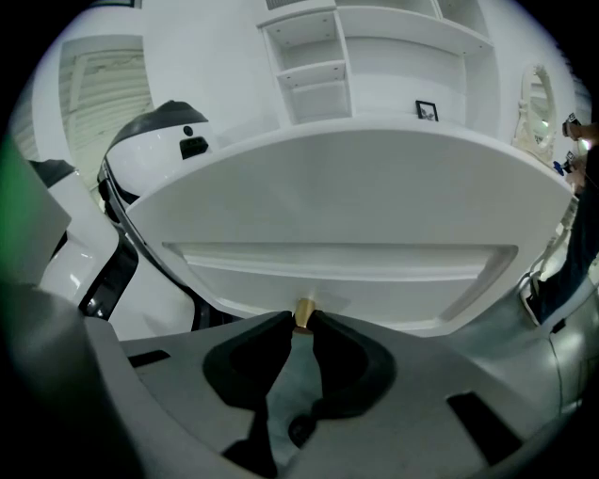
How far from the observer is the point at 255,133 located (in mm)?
772

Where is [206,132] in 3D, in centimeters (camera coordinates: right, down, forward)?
(-48.1, -55.6, 56.4)

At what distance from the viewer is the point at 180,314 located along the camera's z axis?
1.595ft

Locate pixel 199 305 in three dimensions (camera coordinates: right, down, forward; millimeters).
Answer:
(-538, 350, 633)

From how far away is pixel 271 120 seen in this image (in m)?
0.705

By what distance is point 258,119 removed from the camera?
0.714 meters

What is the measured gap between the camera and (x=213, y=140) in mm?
615

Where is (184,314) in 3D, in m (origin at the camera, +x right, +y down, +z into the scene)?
(-0.533, 0.343, 0.507)

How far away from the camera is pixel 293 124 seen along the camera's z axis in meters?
0.575

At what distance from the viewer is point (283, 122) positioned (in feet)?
1.711

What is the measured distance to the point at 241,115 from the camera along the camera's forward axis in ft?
2.323

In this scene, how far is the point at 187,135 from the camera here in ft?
1.512
